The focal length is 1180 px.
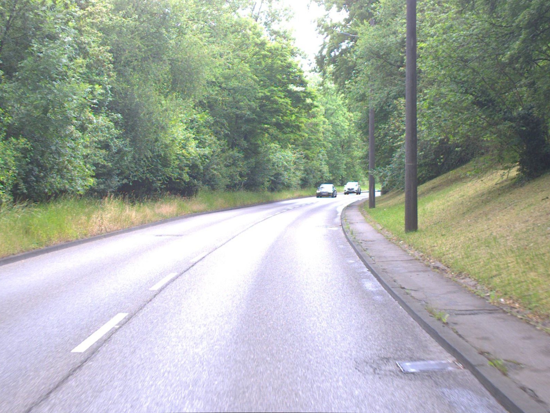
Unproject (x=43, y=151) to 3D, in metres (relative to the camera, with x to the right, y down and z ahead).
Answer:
(-6.02, -1.42, 30.51)

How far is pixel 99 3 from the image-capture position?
33.0 meters

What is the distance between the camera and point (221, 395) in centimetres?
849

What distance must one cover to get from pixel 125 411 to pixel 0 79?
70.1 feet

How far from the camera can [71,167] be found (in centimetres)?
3155

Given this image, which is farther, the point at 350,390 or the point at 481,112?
the point at 481,112

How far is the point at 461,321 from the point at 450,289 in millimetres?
3533

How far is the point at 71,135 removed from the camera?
31732mm

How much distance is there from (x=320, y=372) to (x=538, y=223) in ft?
42.6

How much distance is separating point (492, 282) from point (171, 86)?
2975cm

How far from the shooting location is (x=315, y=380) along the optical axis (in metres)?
9.37

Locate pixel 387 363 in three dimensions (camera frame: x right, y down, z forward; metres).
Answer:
(0.98, 1.35, 10.22)

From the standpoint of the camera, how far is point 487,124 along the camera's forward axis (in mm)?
32319

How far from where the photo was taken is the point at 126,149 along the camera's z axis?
41.9m

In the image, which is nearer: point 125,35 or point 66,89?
point 66,89

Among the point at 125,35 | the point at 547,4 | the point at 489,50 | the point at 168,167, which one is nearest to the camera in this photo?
the point at 547,4

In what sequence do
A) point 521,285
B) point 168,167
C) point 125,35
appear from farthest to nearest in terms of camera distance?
point 168,167, point 125,35, point 521,285

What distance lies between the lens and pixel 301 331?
1210cm

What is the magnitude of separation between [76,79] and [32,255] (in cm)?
1147

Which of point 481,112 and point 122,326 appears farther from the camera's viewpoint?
point 481,112

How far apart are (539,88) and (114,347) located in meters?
23.2

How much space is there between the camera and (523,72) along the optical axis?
3093cm

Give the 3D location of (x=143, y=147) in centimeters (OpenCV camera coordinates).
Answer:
(-494, -219, 4425)
